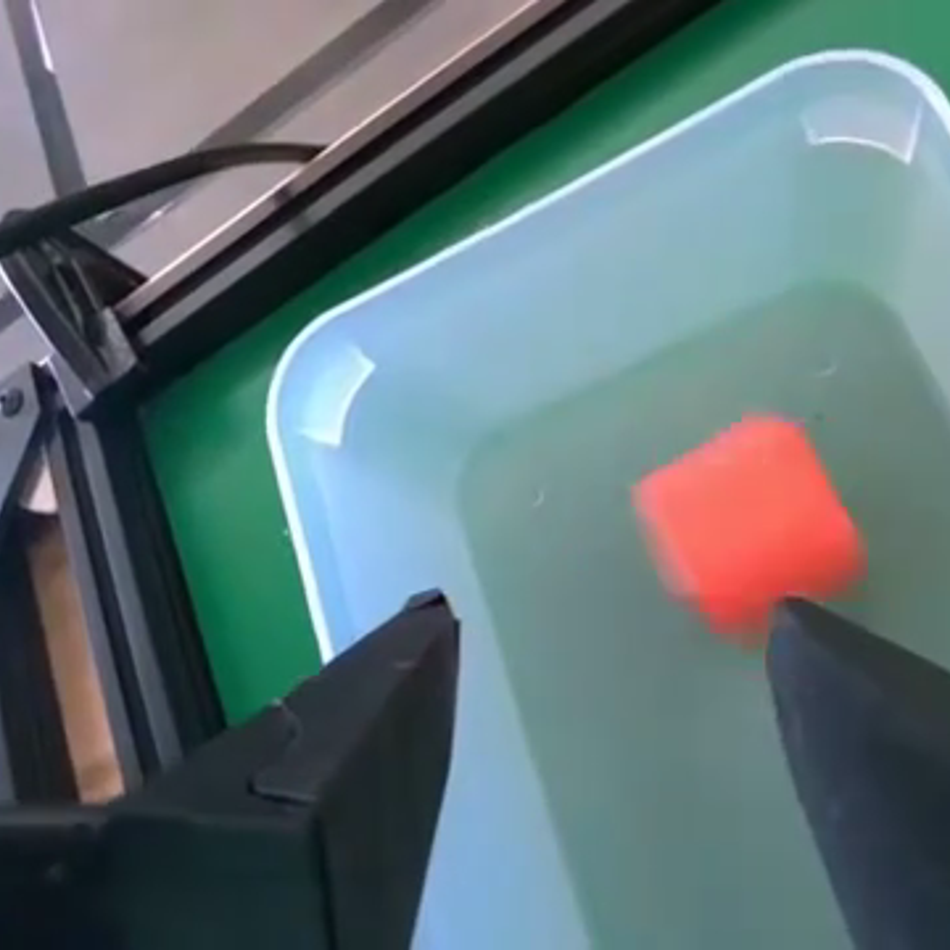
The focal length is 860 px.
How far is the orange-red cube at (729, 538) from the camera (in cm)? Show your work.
Real size: about 3.6 cm
Opposite edges: (664, 575), (830, 483)
Size in the image = sqrt((830 - 664)^2 + (575 - 483)^2) = 190 px
Depth = focal length * real size / size in the image = 860 * 3.6 / 190 = 16.3 cm
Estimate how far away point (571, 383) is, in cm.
20.6
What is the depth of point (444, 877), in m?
0.153
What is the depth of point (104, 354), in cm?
24.4
